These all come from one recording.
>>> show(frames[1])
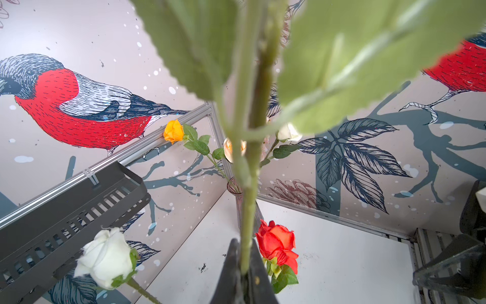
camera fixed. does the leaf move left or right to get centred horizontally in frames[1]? left
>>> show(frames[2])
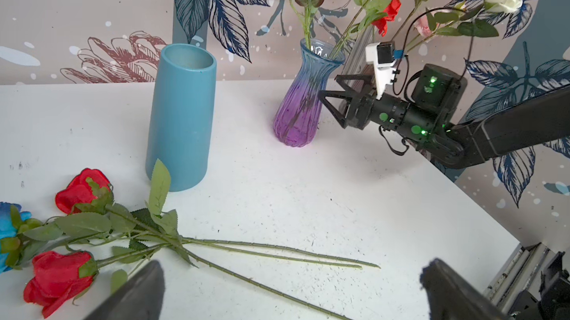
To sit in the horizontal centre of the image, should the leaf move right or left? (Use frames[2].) left
